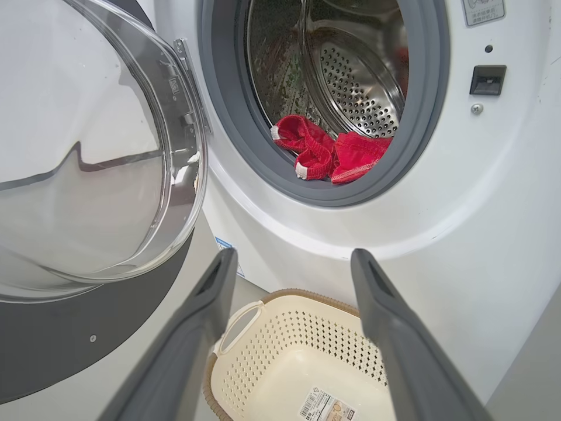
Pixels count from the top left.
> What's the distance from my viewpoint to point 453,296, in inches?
12.8 in
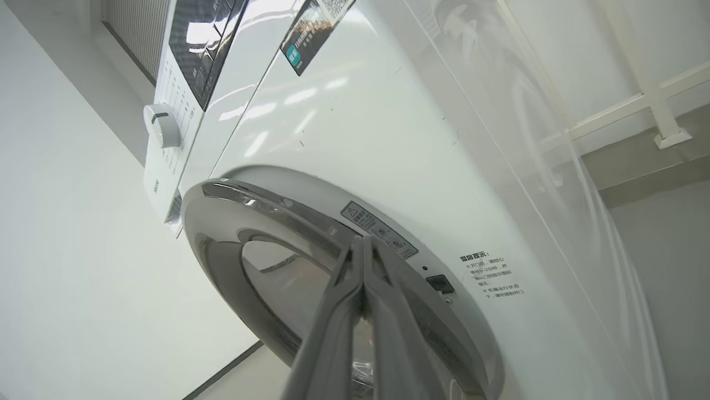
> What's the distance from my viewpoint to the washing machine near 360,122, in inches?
7.3 in
